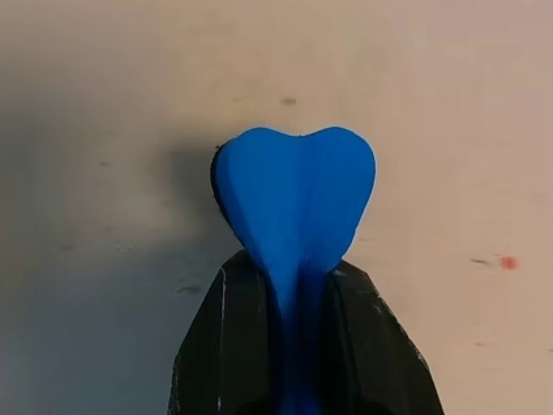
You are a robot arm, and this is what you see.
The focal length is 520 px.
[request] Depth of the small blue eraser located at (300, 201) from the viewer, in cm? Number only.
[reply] 10.7
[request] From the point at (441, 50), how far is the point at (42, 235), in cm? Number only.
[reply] 12.8
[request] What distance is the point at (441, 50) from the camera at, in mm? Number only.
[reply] 151
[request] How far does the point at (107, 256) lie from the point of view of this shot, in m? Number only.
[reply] 0.146
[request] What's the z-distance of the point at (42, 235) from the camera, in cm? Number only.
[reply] 14.8
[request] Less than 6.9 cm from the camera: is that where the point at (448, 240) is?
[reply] no
